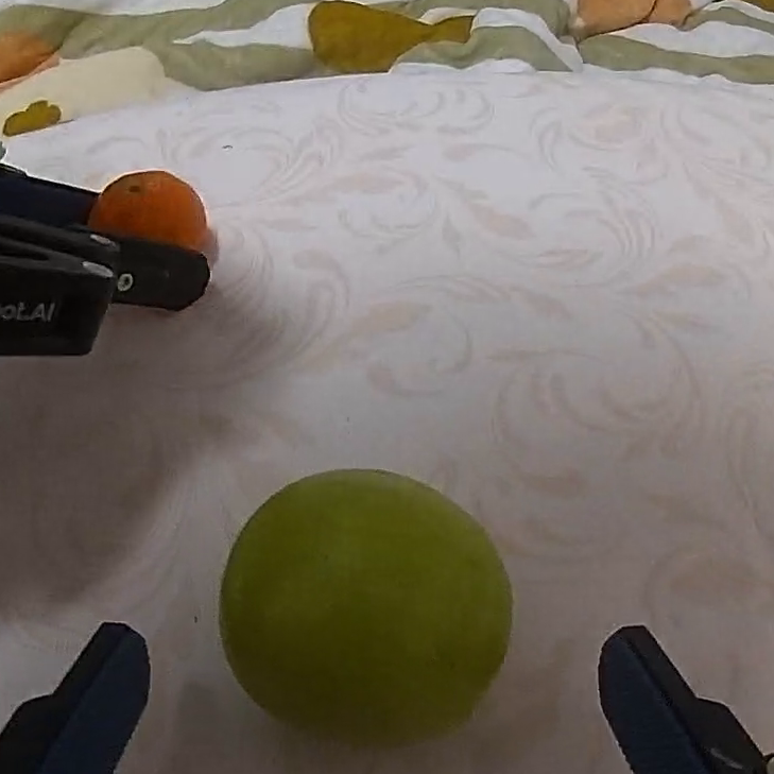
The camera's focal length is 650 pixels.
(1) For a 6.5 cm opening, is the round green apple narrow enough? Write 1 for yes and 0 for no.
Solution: 1
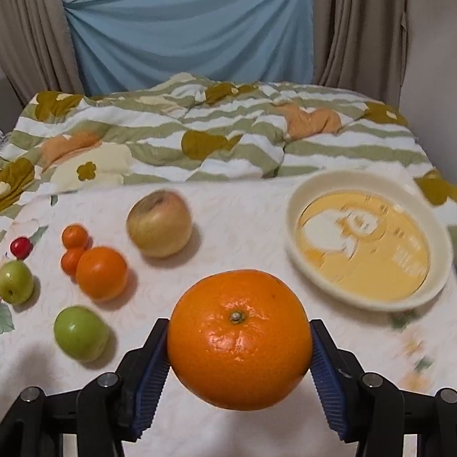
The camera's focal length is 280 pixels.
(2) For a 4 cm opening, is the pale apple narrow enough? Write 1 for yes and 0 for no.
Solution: 0
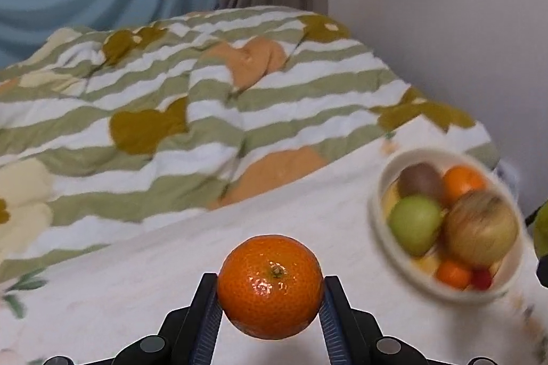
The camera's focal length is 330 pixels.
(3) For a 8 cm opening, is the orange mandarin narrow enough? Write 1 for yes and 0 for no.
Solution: 1
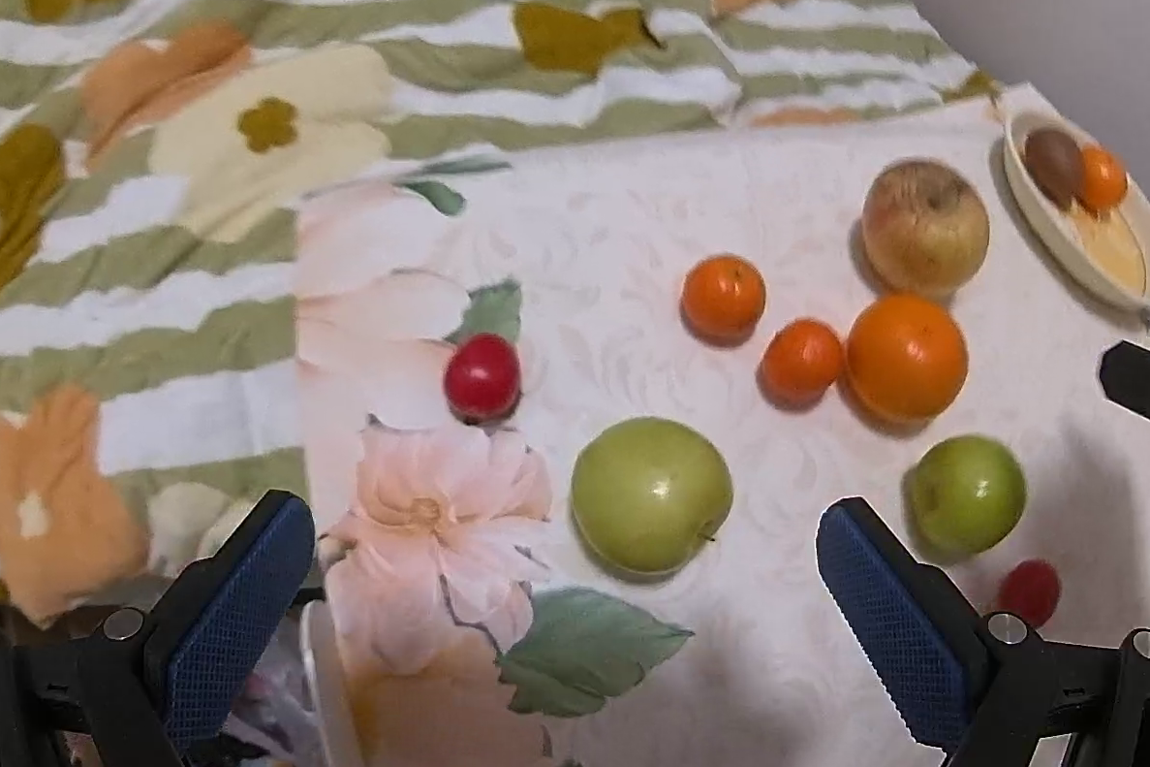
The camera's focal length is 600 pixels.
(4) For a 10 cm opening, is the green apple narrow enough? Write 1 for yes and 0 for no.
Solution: 1
